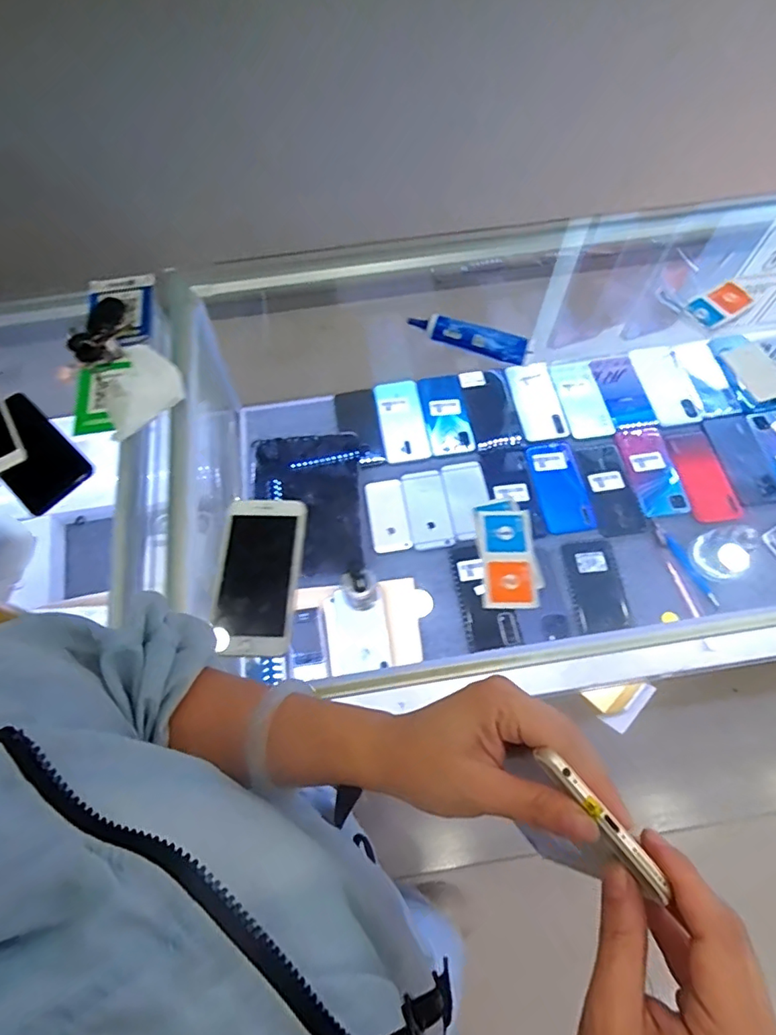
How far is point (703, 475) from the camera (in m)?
0.84
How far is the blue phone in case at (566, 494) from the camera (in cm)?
84.9
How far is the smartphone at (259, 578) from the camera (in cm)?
50.3
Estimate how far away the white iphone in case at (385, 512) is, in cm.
83.4
